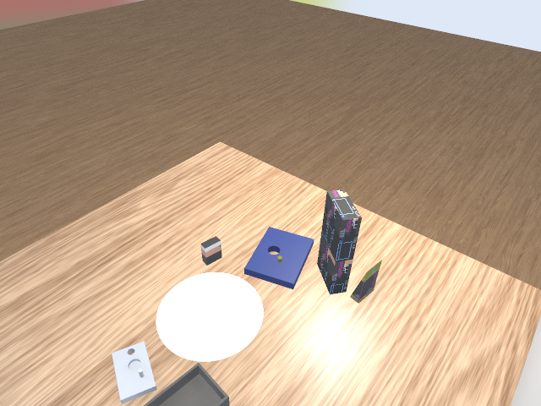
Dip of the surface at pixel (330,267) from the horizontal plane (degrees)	89
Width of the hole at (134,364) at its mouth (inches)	0.8
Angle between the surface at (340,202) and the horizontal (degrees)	0
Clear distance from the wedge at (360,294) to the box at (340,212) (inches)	0.5
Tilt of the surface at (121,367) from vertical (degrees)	90
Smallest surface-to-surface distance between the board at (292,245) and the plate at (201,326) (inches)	1.1
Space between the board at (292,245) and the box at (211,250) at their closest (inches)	2.5
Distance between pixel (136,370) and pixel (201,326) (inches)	5.3
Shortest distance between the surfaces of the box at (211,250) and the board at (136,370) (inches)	8.3
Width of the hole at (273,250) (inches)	1.1
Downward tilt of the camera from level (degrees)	39
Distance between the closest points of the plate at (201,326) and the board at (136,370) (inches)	1.0
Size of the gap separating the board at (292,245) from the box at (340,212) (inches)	1.0
